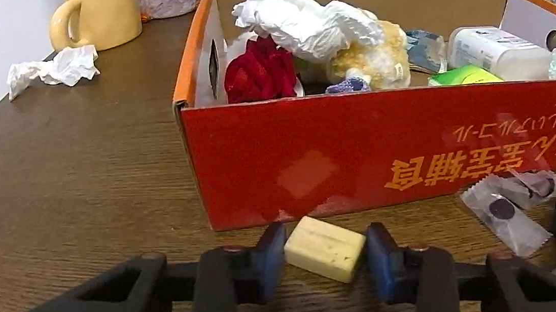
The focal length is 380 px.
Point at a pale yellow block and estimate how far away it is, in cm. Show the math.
Location: (324, 247)
Endpoints: (315, 274), (331, 223)
Apparent span = √((331 - 315)² + (274 - 223)²) = 53 px
Real span ≈ 2.4 cm
Distance = focal length · real span / apparent span = 380 · 2.4 / 53 = 17.2 cm
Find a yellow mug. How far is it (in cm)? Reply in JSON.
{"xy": [99, 12], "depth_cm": 36.7}
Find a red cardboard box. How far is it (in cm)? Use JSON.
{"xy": [380, 150], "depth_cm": 16.8}
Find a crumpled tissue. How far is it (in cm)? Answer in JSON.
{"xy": [54, 69], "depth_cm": 31.5}
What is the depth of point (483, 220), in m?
0.185
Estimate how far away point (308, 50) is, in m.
0.208
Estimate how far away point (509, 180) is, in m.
0.194
